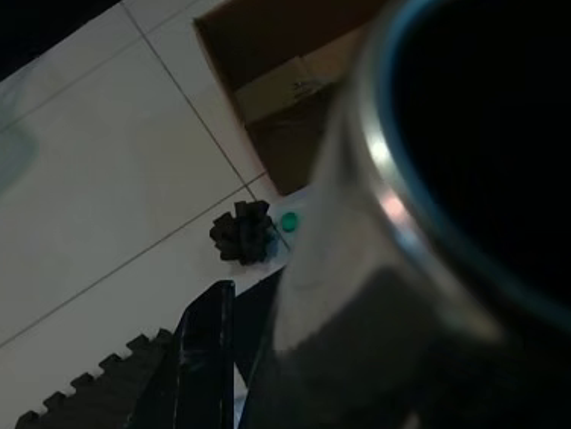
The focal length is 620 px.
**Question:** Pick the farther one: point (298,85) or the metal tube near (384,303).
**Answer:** point (298,85)

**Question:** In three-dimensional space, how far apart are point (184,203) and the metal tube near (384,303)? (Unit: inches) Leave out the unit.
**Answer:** 40.2

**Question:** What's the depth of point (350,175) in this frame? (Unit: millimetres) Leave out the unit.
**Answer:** 46

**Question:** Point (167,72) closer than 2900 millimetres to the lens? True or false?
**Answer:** True.

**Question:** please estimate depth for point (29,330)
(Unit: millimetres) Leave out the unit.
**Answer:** 1008

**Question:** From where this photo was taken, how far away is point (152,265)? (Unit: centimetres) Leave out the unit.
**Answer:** 99.9

